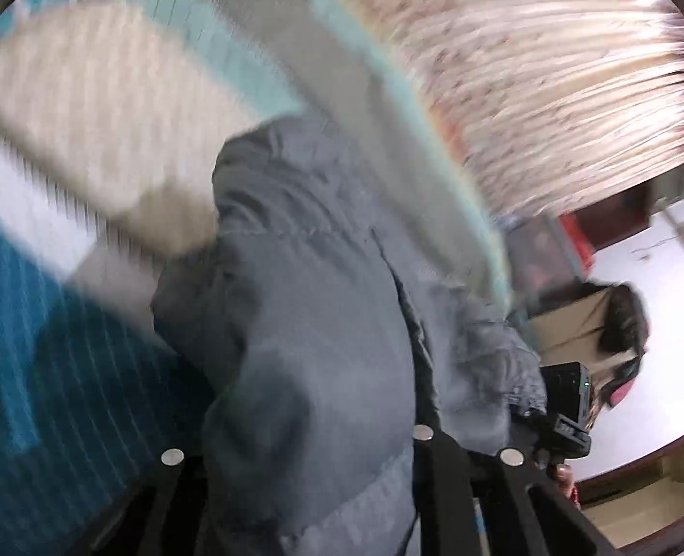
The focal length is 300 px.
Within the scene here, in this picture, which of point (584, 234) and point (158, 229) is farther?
point (584, 234)

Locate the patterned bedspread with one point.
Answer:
(25,361)

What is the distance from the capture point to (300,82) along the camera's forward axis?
1.436 feet

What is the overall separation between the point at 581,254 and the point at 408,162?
4.184 ft

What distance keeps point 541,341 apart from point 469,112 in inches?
42.35

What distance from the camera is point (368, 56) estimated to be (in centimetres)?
51.4

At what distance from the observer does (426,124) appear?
642 mm

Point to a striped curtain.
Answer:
[559,85]

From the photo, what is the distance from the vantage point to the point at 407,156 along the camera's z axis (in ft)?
1.993

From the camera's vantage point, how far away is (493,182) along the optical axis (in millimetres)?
1392

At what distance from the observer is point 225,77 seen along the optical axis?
31.9 cm

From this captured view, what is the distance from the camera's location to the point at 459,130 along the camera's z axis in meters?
1.212

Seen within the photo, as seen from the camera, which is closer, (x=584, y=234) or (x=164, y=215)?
(x=164, y=215)

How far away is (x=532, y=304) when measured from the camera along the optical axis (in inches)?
47.42

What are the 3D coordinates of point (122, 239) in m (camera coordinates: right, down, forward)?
(-0.137, -0.027, 0.149)

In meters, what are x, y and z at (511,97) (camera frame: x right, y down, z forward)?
(0.775, -0.853, 1.024)

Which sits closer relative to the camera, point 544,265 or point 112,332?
point 112,332

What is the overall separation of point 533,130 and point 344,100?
3.915 ft

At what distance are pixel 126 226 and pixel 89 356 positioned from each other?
86 mm

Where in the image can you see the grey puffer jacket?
(321,361)
